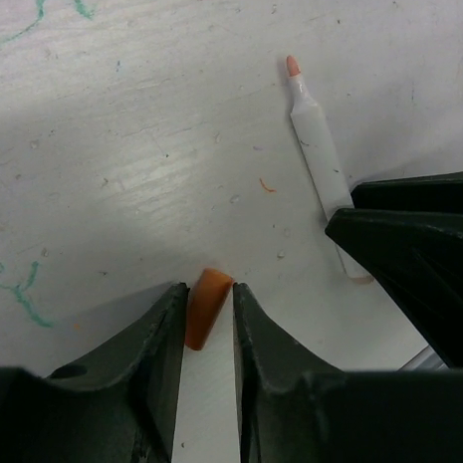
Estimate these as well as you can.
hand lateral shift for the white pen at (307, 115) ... Right: 3.8 centimeters.
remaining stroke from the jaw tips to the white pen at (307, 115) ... 6.0 centimeters.
